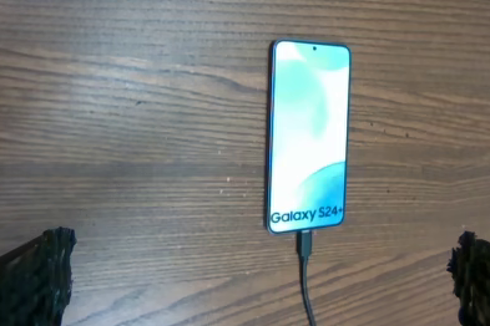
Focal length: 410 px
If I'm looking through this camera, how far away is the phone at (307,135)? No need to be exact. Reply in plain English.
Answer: The range from the camera to the phone at (307,135) is 34 centimetres.
